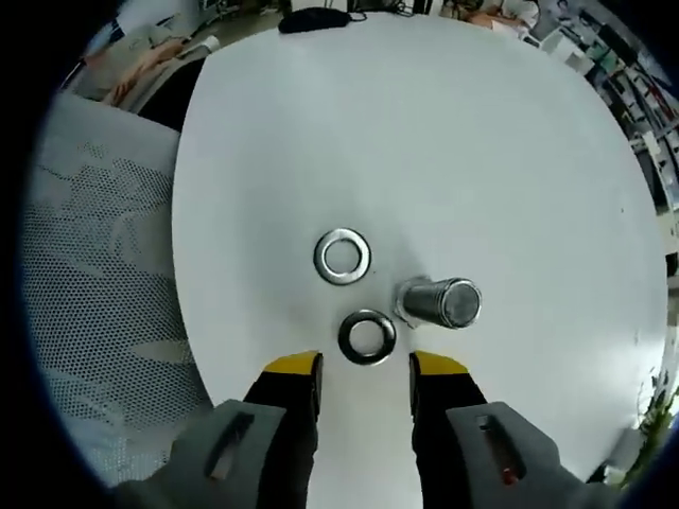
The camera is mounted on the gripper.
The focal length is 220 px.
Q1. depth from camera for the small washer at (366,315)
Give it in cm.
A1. 13.7 cm

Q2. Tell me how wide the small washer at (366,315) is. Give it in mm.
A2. 36 mm

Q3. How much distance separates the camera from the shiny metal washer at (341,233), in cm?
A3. 14.7 cm

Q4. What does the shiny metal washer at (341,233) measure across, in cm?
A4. 3.6 cm

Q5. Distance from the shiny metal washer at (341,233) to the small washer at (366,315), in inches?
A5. 2.2 in

